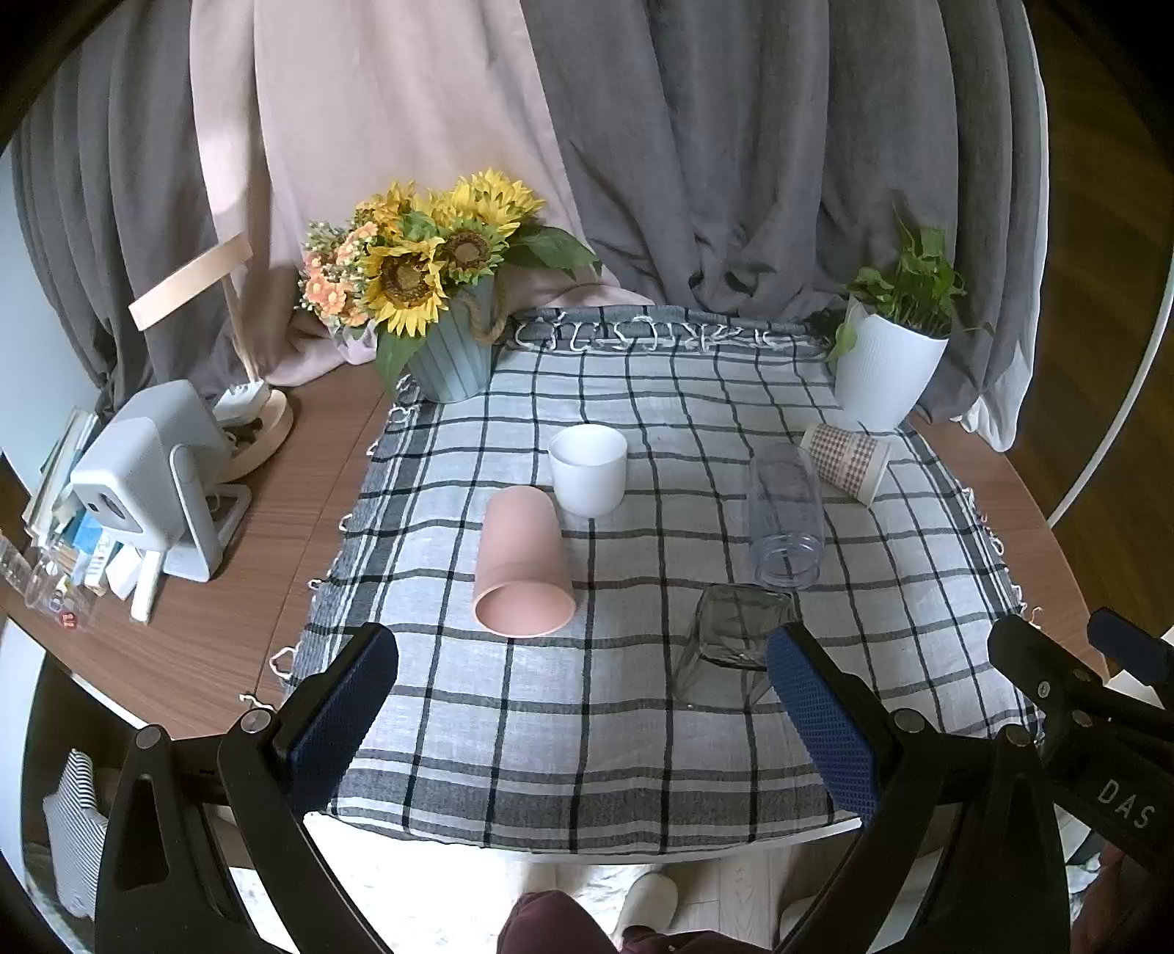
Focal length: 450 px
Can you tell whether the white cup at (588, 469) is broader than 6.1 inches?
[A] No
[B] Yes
A
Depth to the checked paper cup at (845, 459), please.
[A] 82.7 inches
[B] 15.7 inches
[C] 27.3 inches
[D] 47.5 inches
B
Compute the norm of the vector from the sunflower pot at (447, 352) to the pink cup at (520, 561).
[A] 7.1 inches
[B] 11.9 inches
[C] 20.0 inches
B
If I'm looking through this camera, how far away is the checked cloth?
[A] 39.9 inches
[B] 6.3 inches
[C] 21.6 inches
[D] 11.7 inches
D
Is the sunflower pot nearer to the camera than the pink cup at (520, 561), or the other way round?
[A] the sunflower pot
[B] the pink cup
B
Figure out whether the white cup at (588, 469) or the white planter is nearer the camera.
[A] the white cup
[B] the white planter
A
